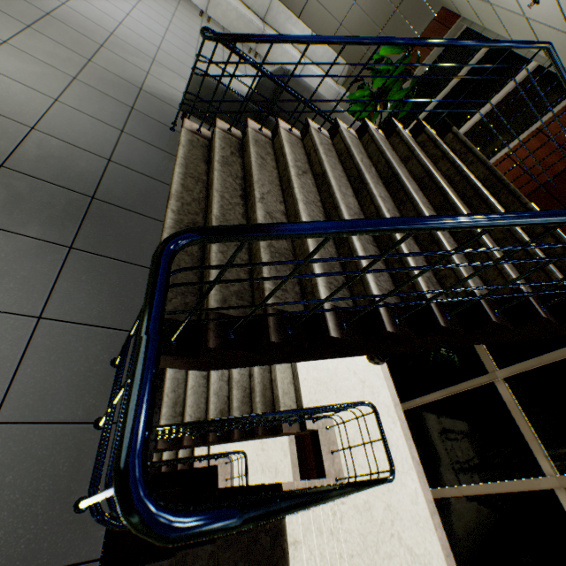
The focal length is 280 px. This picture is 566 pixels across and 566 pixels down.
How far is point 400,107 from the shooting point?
699cm

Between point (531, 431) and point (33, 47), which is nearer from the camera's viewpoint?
point (33, 47)

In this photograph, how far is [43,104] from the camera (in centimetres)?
229

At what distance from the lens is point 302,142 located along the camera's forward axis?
10.5ft

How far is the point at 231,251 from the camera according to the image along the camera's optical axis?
205cm

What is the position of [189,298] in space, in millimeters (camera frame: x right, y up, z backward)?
(-605, -100, -1836)

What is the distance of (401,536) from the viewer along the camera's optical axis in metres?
3.93

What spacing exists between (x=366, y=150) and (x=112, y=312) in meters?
2.94

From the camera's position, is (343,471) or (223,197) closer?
(223,197)

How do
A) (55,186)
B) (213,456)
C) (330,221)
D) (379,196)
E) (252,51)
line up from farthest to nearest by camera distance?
(252,51)
(213,456)
(379,196)
(55,186)
(330,221)

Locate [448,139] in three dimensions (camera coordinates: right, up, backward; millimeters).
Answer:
(1945, 1686, -3320)

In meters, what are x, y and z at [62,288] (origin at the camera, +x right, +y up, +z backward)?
(-1.25, -0.03, -1.61)

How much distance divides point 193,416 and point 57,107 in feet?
12.7

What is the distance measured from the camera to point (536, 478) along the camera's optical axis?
379 cm

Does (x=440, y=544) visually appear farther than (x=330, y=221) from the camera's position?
Yes

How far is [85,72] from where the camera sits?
9.26 feet

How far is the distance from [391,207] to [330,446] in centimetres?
343

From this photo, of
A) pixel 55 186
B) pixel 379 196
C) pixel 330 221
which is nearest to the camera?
pixel 330 221

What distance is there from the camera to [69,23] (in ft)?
10.3

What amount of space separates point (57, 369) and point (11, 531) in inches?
24.1

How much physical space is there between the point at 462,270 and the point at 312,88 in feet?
8.68

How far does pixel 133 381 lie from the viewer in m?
0.67

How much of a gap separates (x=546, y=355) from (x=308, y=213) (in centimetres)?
424
